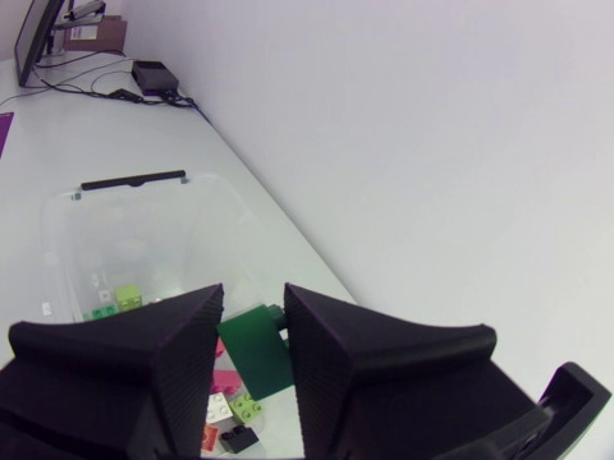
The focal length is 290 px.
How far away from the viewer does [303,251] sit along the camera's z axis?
54.1 centimetres

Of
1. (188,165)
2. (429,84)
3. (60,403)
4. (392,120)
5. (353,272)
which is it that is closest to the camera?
(60,403)

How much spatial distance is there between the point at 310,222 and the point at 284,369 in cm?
49.0

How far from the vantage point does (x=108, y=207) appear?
0.223m

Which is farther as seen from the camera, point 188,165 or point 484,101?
point 188,165

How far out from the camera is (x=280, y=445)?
0.242 meters

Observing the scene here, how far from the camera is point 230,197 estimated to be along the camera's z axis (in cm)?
27.8

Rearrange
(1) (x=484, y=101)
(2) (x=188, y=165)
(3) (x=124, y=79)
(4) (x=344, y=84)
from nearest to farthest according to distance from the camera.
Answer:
(1) (x=484, y=101) < (4) (x=344, y=84) < (2) (x=188, y=165) < (3) (x=124, y=79)

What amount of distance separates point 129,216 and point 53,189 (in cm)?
29.2

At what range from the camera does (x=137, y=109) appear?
0.658m

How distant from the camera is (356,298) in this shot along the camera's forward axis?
1.737 feet

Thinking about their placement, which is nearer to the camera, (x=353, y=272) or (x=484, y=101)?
(x=484, y=101)

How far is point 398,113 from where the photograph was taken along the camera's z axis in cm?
41.3

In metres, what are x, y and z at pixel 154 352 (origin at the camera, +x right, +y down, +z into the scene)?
(-0.023, 0.020, 0.039)

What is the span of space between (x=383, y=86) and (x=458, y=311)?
1.211ft

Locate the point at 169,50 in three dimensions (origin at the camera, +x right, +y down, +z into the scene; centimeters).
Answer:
(-51.6, -71.5, 89.4)

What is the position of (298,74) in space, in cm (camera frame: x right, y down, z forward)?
(-0.7, -31.0, 52.5)

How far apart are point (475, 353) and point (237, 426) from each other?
12.11 inches

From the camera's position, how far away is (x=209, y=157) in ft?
2.057

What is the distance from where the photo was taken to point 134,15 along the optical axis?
1.200 m

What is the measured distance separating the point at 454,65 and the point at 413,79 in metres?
0.073

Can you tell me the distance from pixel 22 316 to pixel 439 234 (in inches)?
22.96

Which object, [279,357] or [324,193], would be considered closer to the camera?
[279,357]
